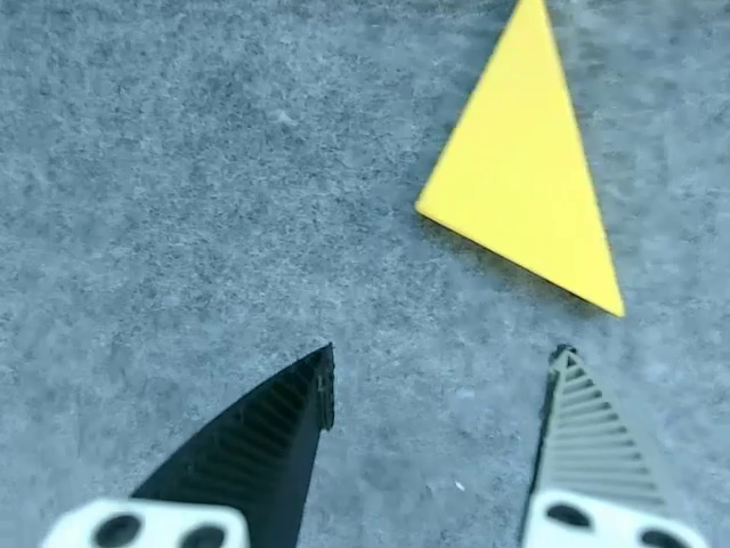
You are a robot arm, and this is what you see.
true distance the spot at pixel [592, 427] to the yellow triangle at [528, 159] ... 8.0 centimeters
camera depth of the yellow triangle at [528, 159] ... 14.6 centimeters
the spot at pixel [524, 432] distance from lens ... 17.5 centimeters
measured depth of the spot at pixel [581, 472] ... 8.3 centimeters
foreground pick, the spot at pixel [550, 62] vs the spot at pixel [234, 504] ... The spot at pixel [234, 504]
the spot at pixel [639, 407] camera distance ... 16.8 centimeters
d(the spot at pixel [639, 407], the spot at pixel [581, 472]) ... 10.2 centimeters
